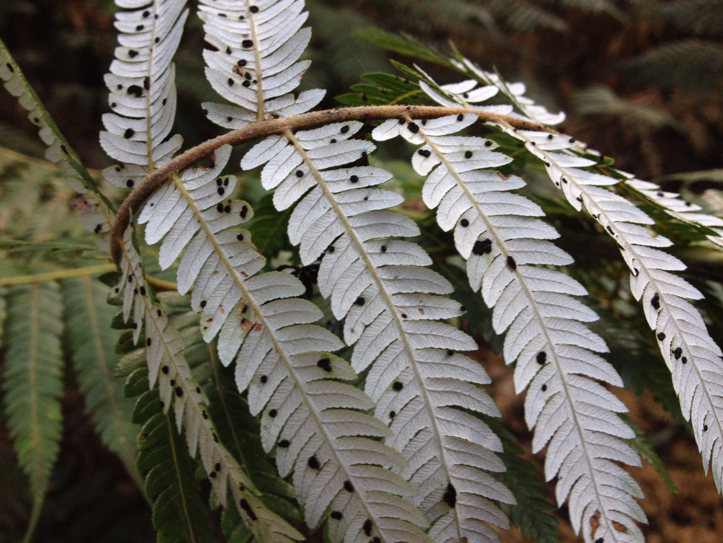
From the viewpoint of this photo, the fern stem at pixel <280, 127> is 8.9 cm away.
